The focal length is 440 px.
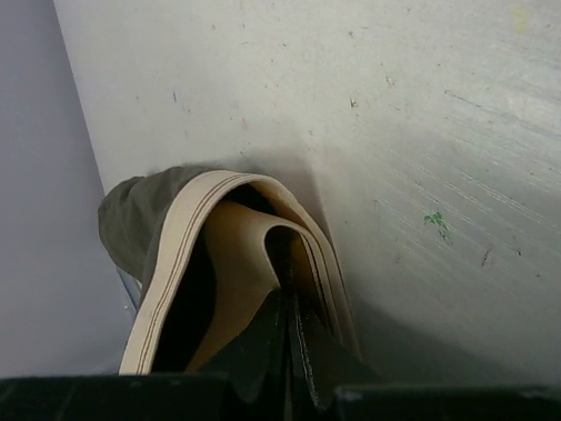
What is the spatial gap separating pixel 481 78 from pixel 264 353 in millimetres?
60

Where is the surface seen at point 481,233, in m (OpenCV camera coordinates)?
(0.037, 0.004, 0.080)

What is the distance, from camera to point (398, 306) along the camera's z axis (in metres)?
0.11

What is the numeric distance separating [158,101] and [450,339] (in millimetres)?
198

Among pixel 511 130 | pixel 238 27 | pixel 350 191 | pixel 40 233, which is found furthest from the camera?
pixel 40 233

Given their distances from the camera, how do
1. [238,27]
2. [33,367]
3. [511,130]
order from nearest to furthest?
[511,130]
[238,27]
[33,367]

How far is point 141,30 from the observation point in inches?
8.85

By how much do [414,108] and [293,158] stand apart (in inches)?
2.05

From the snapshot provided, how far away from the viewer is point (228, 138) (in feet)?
0.56

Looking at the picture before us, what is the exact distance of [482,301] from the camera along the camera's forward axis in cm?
8.4

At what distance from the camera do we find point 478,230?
8.0cm

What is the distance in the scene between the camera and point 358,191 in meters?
0.11

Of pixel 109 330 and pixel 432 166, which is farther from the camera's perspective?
pixel 109 330

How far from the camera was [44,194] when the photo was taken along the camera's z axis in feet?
2.01

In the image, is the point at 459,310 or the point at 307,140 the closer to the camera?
the point at 459,310

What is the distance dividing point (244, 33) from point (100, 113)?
1.109ft

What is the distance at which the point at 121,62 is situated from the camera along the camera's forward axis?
285 mm

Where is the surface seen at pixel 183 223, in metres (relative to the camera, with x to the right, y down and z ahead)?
(-0.027, 0.004, 0.123)

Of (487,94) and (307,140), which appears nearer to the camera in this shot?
(487,94)

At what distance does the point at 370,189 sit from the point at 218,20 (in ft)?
0.27

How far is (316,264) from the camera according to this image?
0.13 meters

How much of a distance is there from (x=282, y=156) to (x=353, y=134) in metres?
0.04

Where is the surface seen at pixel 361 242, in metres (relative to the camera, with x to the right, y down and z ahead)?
(0.021, 0.008, 0.114)
